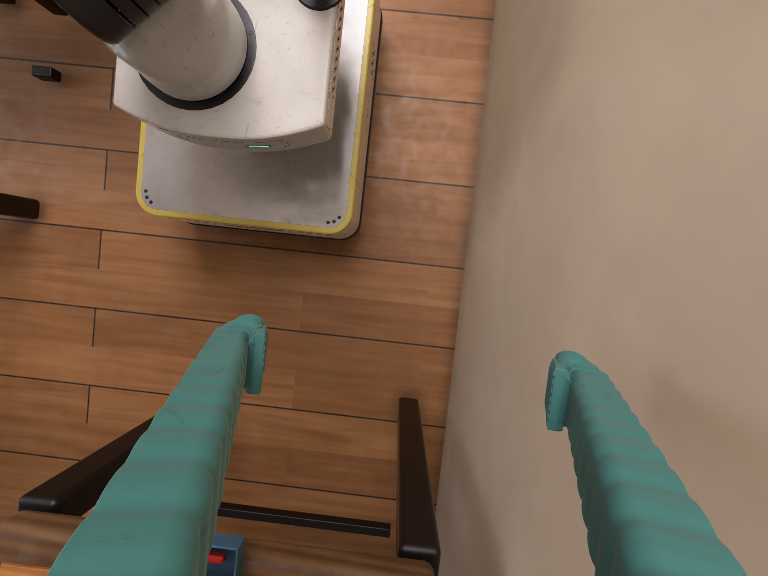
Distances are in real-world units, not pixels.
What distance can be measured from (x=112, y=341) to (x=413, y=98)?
1166 mm

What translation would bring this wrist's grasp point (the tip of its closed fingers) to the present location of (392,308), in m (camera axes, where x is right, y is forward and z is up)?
(0.011, 0.976, -0.007)

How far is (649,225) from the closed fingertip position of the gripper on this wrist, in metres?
0.22

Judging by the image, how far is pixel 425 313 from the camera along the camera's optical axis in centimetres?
127.1

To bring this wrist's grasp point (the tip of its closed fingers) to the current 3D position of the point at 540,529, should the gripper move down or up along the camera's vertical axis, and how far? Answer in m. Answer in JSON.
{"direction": "down", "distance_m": 0.221}

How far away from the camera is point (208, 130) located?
713mm

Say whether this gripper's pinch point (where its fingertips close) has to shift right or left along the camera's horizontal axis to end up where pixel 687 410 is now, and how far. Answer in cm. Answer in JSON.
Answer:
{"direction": "right", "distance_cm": 17.9}

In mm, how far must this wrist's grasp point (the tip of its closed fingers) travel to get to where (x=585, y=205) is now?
297

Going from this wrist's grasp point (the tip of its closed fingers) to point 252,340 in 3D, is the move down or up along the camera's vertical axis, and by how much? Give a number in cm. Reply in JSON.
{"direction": "up", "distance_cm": 2.2}

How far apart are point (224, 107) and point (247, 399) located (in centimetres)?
88.5

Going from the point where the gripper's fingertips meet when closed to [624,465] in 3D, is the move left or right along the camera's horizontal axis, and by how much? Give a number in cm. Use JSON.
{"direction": "right", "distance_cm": 5.9}

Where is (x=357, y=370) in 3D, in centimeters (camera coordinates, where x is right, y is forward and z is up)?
(-8.0, 128.6, -24.9)

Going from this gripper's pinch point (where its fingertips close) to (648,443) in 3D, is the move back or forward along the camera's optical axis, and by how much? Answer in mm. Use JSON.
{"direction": "back", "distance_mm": 146}

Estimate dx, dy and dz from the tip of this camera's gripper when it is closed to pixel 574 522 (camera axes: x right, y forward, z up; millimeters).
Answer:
(167, 109, -170)

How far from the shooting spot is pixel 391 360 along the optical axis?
128.1cm

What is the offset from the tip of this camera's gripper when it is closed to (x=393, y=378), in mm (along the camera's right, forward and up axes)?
(14, 985, -218)

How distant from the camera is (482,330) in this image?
35.98 inches

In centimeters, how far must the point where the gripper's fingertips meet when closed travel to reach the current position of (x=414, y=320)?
97.9

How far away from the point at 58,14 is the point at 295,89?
1.02 meters

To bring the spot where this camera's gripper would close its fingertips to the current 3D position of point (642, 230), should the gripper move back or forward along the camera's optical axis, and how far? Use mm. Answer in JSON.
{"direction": "forward", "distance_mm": 48}
